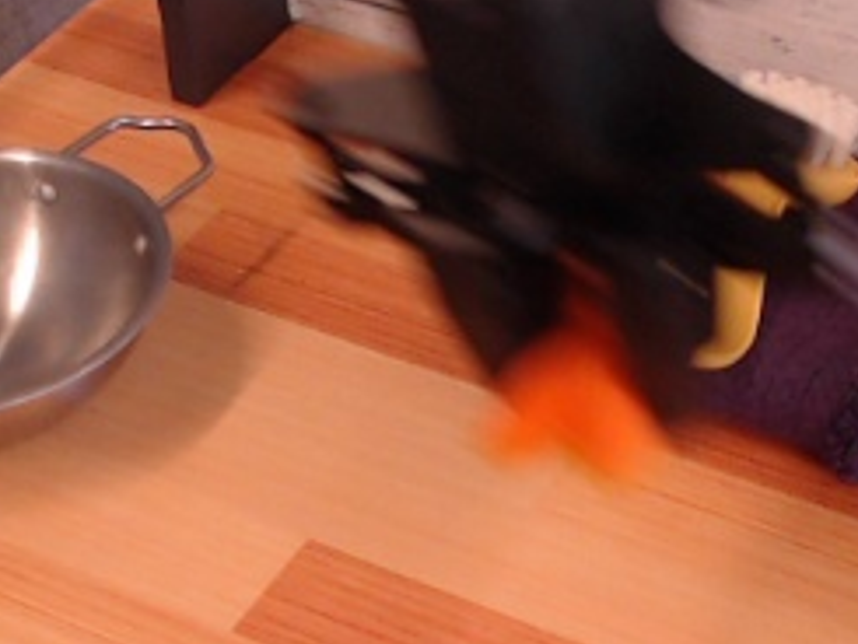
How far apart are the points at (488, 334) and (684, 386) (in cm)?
3.8
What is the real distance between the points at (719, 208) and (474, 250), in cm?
4.4
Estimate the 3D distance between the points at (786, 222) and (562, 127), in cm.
4.2
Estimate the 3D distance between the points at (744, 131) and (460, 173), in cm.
5.4
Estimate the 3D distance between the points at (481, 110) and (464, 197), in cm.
3.0
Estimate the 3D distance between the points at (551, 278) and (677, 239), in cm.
5.2
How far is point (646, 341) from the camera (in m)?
0.370
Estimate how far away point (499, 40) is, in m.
0.328
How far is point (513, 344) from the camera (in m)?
0.390
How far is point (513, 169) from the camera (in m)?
0.350
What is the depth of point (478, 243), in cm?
37.1
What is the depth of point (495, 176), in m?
0.352
